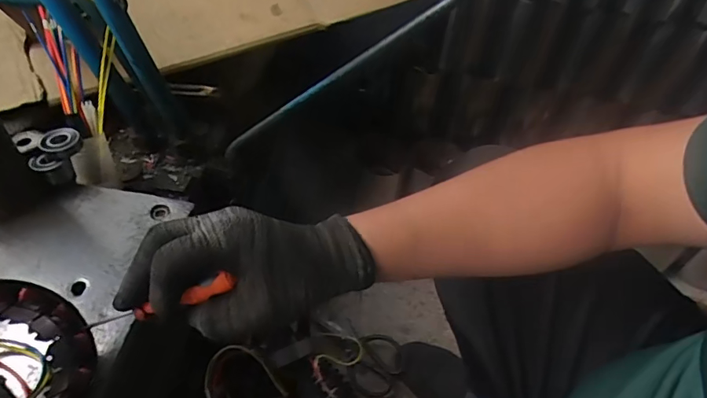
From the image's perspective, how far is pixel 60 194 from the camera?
1.578 ft

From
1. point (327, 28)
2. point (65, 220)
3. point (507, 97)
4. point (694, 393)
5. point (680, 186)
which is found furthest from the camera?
point (507, 97)

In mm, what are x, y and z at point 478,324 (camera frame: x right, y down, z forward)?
(147, 147, 542)

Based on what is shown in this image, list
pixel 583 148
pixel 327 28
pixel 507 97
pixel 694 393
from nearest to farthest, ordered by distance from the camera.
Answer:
1. pixel 694 393
2. pixel 583 148
3. pixel 327 28
4. pixel 507 97

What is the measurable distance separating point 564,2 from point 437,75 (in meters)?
0.267

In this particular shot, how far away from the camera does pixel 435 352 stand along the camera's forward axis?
0.836 meters

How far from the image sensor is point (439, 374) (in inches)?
31.95

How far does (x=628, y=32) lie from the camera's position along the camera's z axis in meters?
0.889

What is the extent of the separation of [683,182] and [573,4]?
65.2 centimetres

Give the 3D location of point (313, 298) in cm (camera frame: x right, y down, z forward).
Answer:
(-2.9, 7.0, 32.5)

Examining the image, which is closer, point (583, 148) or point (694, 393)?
point (694, 393)

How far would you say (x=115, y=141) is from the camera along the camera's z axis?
68.8cm

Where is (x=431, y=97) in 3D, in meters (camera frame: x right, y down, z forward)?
(0.179, -0.231, 1.055)

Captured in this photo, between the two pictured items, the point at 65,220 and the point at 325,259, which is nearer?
the point at 325,259

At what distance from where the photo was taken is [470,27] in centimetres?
86.0

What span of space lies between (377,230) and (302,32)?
47.9cm

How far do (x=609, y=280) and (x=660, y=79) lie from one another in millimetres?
673

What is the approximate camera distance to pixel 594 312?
43.3 centimetres

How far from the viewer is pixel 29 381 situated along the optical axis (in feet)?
1.169

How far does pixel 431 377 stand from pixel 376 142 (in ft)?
1.591

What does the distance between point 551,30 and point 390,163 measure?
41.9cm

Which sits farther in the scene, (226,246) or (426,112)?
(426,112)

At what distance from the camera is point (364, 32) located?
76.1cm
